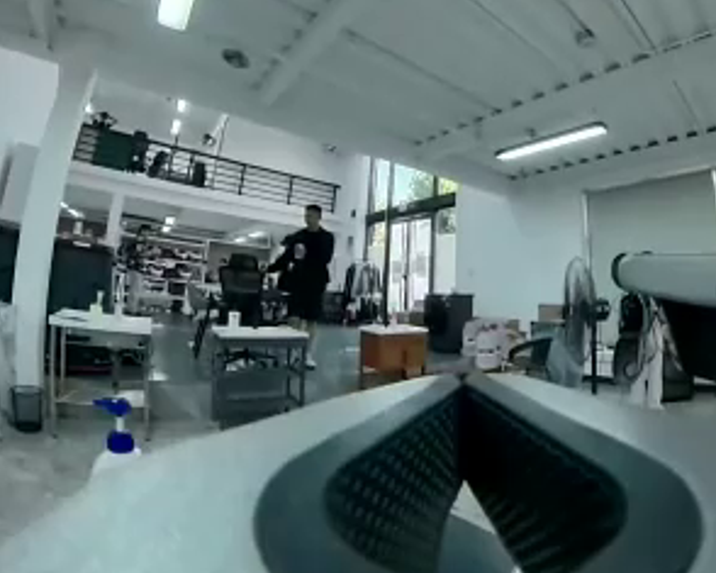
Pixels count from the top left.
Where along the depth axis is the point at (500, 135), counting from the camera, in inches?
~125.1 inches

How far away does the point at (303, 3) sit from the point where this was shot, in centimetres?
~192.1 centimetres

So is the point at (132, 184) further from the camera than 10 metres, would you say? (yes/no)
no

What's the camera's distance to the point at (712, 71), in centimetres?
~168.3 centimetres

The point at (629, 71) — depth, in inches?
~74.1 inches

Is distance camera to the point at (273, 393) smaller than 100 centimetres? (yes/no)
no

